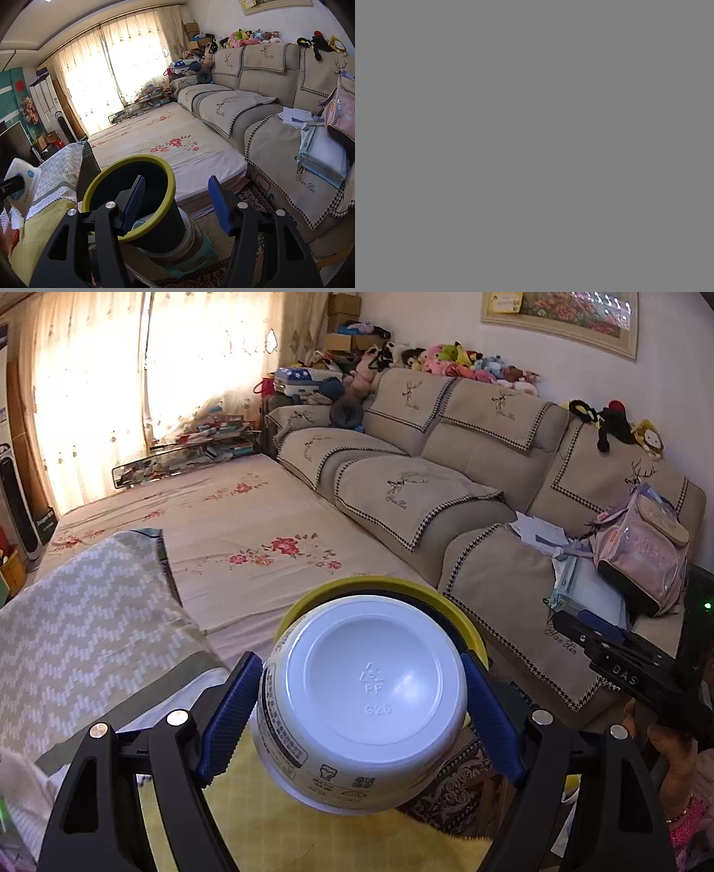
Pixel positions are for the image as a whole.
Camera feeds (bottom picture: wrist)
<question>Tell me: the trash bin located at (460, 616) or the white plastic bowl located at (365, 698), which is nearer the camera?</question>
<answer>The white plastic bowl.</answer>
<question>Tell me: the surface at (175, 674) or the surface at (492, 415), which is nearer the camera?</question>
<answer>The surface at (175, 674).</answer>
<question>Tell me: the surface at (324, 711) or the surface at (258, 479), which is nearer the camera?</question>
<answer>The surface at (324, 711).</answer>
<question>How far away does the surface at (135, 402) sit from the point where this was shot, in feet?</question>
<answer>5.3 ft.</answer>
